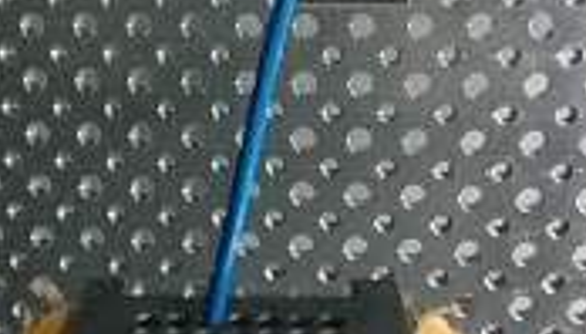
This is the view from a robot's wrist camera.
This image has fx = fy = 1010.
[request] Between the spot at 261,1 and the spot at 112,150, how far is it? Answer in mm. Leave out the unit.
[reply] 77
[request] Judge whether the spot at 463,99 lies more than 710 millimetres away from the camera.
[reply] no
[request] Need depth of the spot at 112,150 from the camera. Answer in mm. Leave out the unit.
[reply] 374
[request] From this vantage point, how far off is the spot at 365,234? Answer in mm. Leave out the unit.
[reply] 372
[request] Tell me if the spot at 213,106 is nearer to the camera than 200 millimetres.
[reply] no
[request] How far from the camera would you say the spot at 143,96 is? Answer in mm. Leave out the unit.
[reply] 369
